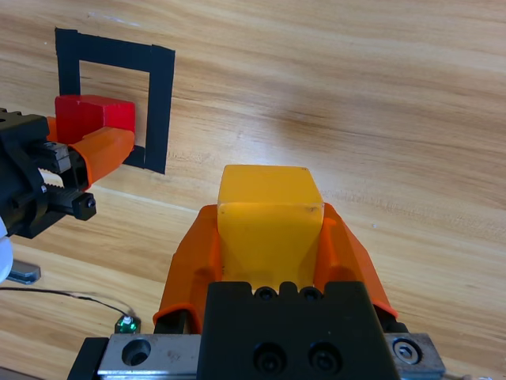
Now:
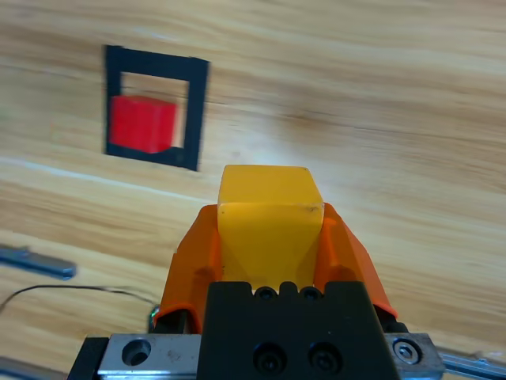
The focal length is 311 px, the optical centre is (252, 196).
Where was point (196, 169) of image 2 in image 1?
[164, 171]
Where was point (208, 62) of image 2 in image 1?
[173, 52]
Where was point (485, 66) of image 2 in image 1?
[491, 64]
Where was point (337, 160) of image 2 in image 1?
[318, 166]
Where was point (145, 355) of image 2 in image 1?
on the gripper
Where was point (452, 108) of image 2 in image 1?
[451, 111]
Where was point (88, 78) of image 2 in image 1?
[38, 66]
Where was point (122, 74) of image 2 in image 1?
[80, 62]
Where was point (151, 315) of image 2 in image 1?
[119, 323]
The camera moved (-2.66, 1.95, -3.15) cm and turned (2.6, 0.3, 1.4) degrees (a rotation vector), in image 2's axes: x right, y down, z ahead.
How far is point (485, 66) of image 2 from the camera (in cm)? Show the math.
In image 1: (491, 64)
Lens distortion: small
Corrected for the turn = (491, 64) rotated by (-2.6, -0.3, -1.4) degrees = (481, 75)
Parallax in y = 75 - 66 = 9 px, too small to triangulate
Estimated depth: about 24.2 cm
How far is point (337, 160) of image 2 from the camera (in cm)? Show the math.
In image 1: (318, 166)
Lens distortion: small
Corrected for the turn = (318, 166) rotated by (-2.6, -0.3, -1.4) degrees = (315, 179)
Parallax in x = 315 - 337 = -22 px
Pixels from centre = 315 - 252 = 63 px
Depth = (focal length * move right - pixels from centre * move ahead) / parallax = (311 * (-2.66) - 63 * (-3.15)) / (-22) = (-827.26 - (-198.45)) / (-22) = -628.81 / (-22) = 28.6 cm
